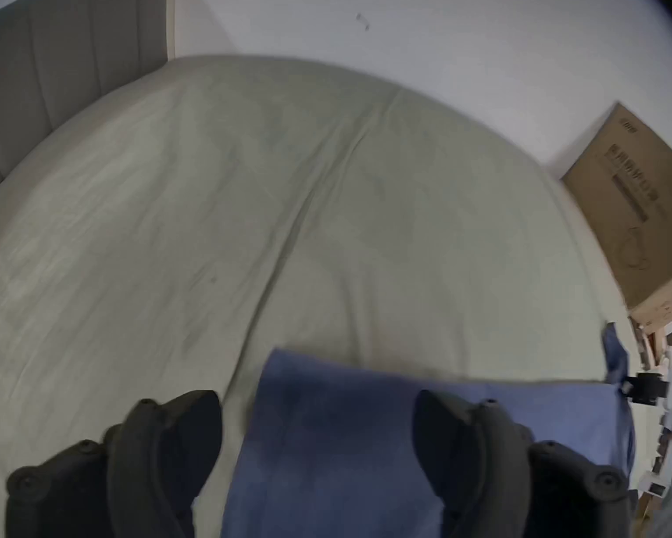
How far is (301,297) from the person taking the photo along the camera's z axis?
6.04 inches

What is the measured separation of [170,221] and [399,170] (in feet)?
0.795

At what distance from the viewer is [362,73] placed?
573 millimetres

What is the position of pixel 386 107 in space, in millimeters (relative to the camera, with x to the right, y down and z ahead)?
(100, -310, 412)

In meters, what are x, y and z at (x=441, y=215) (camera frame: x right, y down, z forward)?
(0.111, -0.057, 0.245)

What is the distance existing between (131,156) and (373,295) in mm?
281

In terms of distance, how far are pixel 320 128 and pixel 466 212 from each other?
0.674 ft

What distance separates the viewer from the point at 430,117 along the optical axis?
46.3cm

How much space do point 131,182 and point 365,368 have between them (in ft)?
0.828

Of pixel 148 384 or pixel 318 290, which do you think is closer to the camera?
pixel 148 384

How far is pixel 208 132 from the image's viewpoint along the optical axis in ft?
0.772

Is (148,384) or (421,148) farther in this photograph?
(421,148)

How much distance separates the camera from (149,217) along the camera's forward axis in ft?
0.515

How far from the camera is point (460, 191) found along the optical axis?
29.3cm

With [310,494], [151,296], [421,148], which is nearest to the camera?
[310,494]

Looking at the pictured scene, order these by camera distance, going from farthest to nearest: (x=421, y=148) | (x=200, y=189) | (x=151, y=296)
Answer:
(x=421, y=148)
(x=200, y=189)
(x=151, y=296)

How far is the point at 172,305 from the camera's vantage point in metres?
0.128

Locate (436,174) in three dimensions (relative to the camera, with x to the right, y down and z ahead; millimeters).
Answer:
(131, -123, 296)

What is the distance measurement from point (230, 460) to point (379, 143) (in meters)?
0.352

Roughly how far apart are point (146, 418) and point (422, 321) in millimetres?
166

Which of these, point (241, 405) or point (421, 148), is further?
point (421, 148)

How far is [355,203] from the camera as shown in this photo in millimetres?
217

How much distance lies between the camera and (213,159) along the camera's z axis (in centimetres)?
20.9
